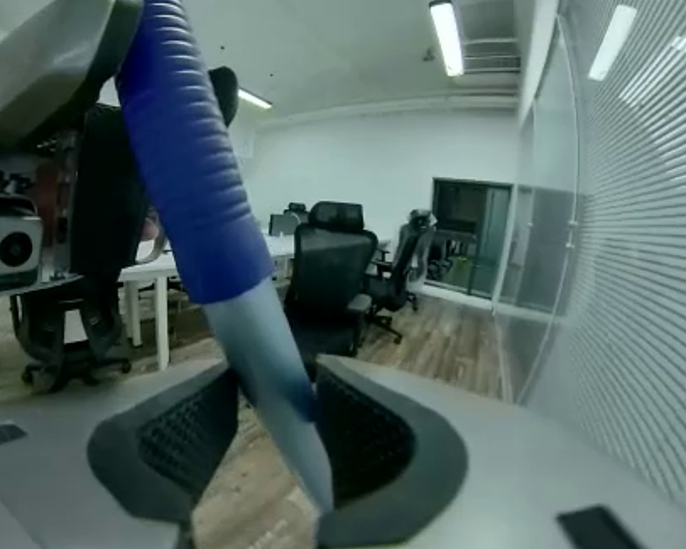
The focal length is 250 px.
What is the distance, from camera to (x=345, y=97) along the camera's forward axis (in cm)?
420.7

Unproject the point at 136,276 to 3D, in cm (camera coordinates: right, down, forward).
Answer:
(-102.8, 3.9, 101.9)

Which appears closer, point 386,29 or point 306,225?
point 306,225

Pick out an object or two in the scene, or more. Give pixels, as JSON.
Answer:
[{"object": "grey shaft", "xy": [279, 375]}]

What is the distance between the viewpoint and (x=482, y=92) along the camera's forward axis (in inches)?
126.78

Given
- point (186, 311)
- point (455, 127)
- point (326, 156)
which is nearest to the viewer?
point (186, 311)

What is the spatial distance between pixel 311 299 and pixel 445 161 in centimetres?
355.5

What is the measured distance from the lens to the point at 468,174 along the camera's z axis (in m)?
3.852

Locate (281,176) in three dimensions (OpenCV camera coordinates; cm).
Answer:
(-130.2, -215.8, 522.6)

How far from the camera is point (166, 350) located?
132.4 cm

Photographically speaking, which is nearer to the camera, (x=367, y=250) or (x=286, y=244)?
(x=367, y=250)

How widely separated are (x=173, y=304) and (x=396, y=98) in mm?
4605

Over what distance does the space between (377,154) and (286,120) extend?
219.7 centimetres

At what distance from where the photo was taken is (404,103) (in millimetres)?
3713

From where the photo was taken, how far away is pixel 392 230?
4518mm

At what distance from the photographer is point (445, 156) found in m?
3.916

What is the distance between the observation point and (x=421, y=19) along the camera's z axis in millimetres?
2373

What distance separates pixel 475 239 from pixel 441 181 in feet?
3.704
